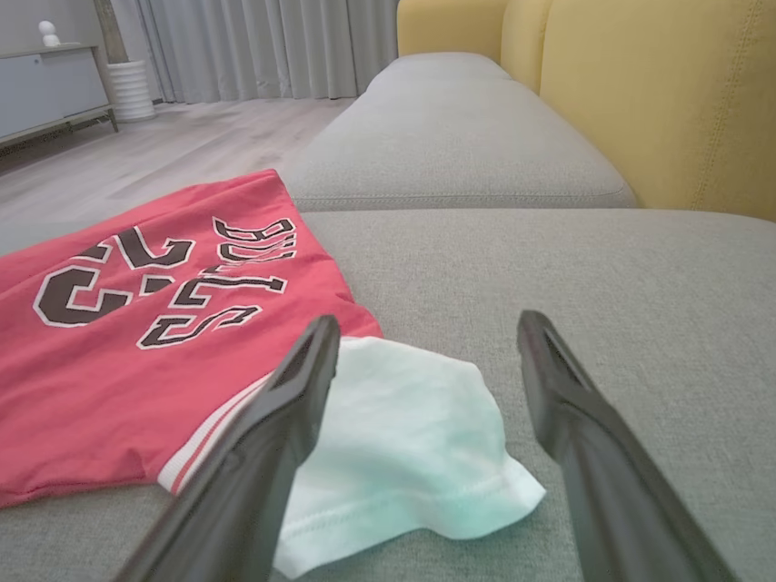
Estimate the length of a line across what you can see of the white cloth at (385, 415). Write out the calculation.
Real span ≈ 7.6 cm
Opposite edges: (368, 338), (410, 530)
Apparent span = √((410 − 368)² + (530 − 338)²) = 197 px
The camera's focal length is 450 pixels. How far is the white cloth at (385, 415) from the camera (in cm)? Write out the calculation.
Distance from the camera = focal length × real span ÷ apparent span = 450 × 7.6 ÷ 197 = 17.4 cm
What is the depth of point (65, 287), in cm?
28.3
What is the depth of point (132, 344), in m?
0.252
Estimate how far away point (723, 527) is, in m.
0.168
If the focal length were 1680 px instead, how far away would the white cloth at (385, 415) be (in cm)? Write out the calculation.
Distance from the camera = focal length × real span ÷ apparent span = 1680 × 7.6 ÷ 197 = 64.8 cm
